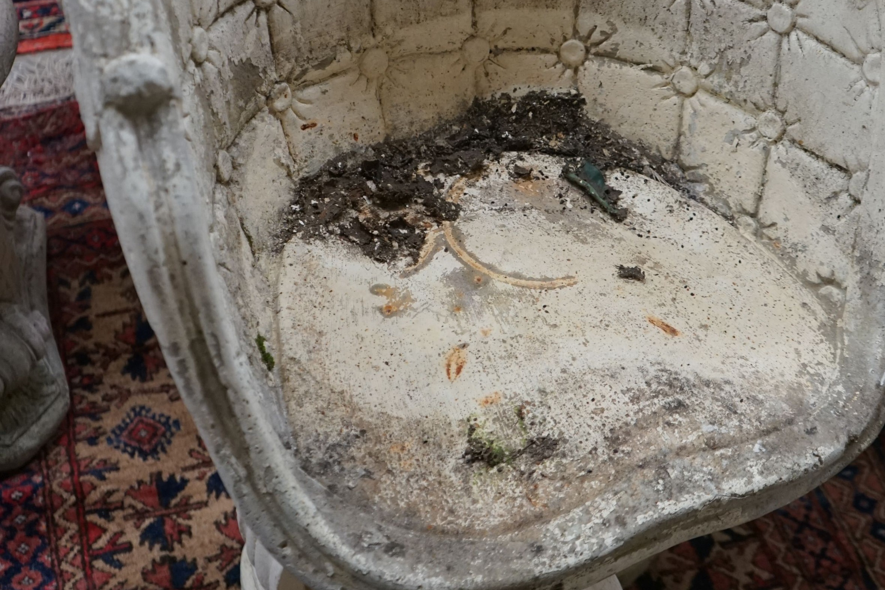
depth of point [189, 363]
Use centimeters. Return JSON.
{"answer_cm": 77.4}
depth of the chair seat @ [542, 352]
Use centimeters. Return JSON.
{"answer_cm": 95.2}
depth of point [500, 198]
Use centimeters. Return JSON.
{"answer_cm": 107.3}
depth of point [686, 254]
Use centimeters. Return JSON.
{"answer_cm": 104.1}
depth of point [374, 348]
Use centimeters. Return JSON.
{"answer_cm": 93.5}
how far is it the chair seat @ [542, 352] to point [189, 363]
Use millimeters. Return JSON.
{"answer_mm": 265}
